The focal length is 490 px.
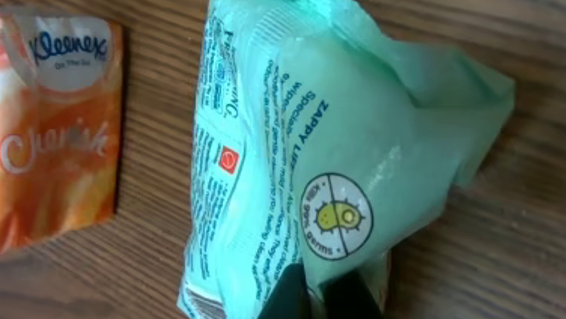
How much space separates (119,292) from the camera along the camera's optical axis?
20.3 cm

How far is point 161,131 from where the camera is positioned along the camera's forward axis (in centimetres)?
18.5

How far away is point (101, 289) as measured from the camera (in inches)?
8.19

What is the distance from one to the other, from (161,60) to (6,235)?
0.075m

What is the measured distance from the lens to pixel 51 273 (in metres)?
0.221

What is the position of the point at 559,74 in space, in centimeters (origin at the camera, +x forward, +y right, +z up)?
(11.9, 7.2, 2.2)

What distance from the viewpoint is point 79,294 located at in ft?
0.704

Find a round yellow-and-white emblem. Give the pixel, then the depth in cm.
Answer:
(336, 218), 8.0 cm

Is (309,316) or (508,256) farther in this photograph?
(508,256)

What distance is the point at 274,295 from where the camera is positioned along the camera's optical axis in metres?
0.081

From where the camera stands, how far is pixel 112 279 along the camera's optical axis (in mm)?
205

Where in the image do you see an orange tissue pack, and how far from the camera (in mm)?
(30, 131), 158 mm

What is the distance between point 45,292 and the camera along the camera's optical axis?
0.225 m

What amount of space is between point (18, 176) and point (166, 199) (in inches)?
1.92

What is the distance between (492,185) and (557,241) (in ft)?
0.070

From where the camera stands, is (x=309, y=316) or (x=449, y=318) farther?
(x=449, y=318)

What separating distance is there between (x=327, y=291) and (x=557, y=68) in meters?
0.087

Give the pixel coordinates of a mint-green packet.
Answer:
[319,116]

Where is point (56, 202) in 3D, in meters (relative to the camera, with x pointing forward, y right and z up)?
(0.174, -0.076, -0.014)

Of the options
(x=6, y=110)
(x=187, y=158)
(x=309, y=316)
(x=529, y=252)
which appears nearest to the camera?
(x=309, y=316)
